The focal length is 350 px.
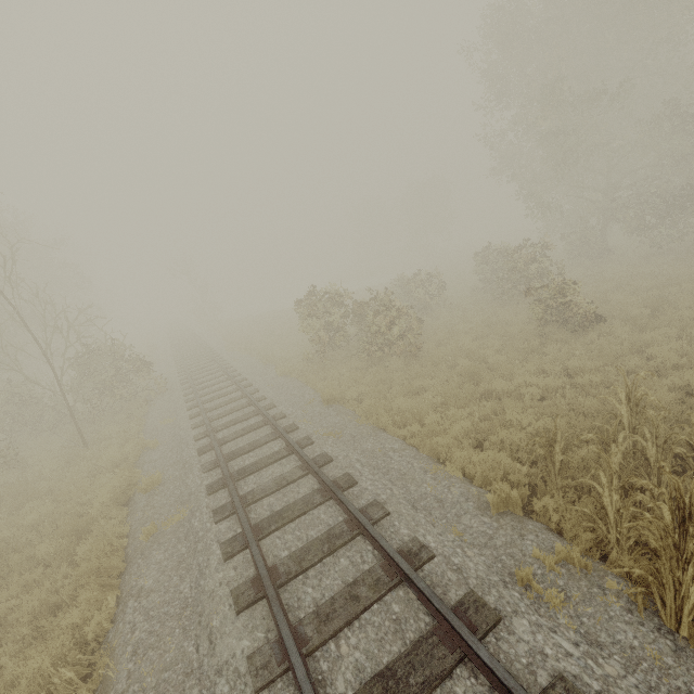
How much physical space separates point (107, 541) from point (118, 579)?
1.05m

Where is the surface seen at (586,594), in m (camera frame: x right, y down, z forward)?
(2.68, 2.78, 3.89)

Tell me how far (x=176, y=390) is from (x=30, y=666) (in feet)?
38.6

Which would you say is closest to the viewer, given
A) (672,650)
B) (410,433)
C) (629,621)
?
(672,650)

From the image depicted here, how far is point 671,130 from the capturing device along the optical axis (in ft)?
56.1

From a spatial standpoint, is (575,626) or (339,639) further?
(339,639)

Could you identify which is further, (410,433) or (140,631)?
(410,433)

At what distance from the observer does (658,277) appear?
1519 centimetres

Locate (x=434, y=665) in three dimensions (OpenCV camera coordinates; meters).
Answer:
(0.86, 3.15, 3.44)

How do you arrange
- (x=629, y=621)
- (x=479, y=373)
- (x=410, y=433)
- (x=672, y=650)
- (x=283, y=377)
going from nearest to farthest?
1. (x=672, y=650)
2. (x=629, y=621)
3. (x=410, y=433)
4. (x=479, y=373)
5. (x=283, y=377)

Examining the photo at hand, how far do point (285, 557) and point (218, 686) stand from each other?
5.08 feet

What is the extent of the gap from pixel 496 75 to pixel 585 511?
2574cm

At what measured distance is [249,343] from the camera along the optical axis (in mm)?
23328

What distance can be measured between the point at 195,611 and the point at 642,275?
20.2 m

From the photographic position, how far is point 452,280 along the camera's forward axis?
2720cm

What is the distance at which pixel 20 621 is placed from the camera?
5746 millimetres

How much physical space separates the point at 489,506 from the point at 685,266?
18.2 m

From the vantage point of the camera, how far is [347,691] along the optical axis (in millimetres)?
3455

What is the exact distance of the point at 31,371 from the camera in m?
23.4

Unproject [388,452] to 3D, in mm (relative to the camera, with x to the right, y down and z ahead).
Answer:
(892, 2258, 7410)

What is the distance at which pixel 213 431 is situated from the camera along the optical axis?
10.2 meters

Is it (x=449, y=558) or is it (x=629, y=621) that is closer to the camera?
(x=629, y=621)
